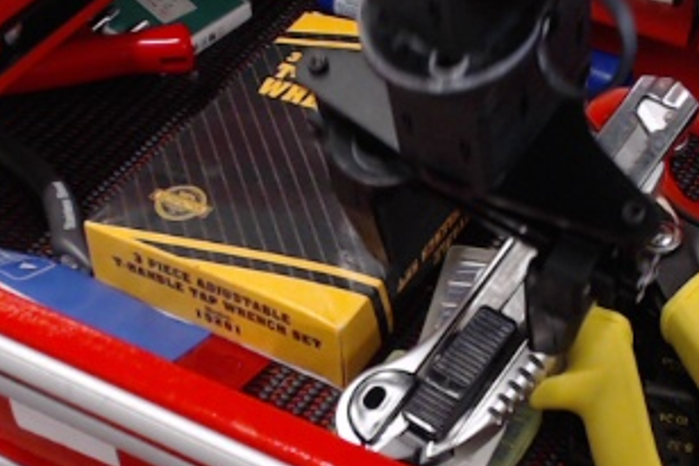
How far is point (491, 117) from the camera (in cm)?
29.8
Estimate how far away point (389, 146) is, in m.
0.35
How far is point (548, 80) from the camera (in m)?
0.32
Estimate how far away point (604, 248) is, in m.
0.33
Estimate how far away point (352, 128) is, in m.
0.35
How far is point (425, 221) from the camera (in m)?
0.40
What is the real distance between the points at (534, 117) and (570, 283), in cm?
4.0
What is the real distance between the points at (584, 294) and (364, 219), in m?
0.07
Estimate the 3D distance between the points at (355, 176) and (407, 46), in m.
0.07
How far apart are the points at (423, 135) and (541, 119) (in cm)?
2.8
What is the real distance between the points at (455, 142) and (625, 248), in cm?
4.8
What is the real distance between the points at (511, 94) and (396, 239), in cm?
9.0
